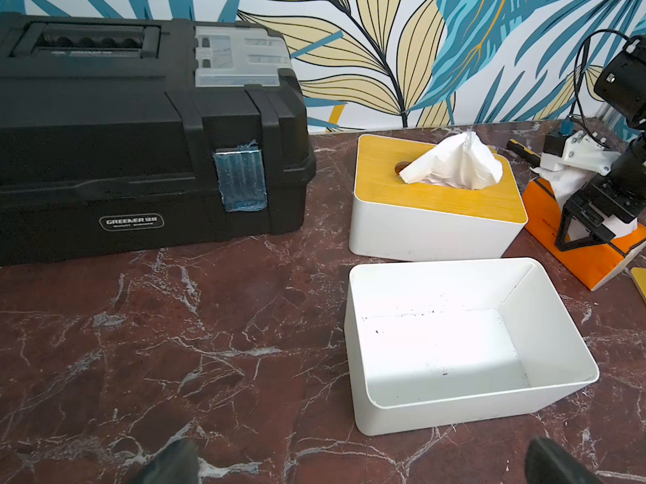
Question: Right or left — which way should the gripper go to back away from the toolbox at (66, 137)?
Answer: Right

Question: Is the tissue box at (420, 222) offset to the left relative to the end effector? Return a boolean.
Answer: False

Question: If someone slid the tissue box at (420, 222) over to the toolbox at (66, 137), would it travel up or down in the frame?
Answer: Up

